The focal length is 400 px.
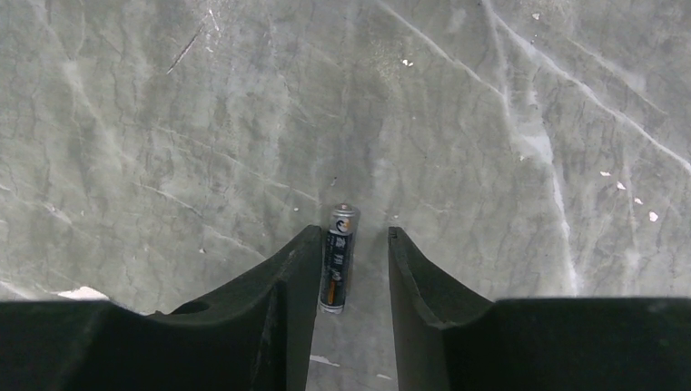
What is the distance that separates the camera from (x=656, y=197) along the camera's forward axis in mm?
152

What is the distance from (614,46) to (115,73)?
0.596ft

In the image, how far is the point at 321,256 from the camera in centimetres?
14.8

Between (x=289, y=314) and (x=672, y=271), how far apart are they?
16.7 cm

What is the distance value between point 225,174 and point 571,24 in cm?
13.9

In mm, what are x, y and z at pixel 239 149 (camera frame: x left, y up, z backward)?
(39, 17, -148)

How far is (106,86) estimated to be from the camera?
143 mm

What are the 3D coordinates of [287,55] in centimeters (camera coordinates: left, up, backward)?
(2.1, 5.0, -14.0)

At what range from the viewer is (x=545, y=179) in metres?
0.150

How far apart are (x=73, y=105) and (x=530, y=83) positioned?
0.546 ft

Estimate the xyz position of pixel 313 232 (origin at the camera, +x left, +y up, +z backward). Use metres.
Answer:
(0.011, -0.013, -0.139)

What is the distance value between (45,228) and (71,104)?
0.158 feet

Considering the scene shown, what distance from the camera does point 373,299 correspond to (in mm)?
161

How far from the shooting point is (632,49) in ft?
0.457

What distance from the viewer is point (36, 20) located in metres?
0.138

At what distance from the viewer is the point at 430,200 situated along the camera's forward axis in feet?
0.499

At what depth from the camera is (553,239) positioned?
156 mm
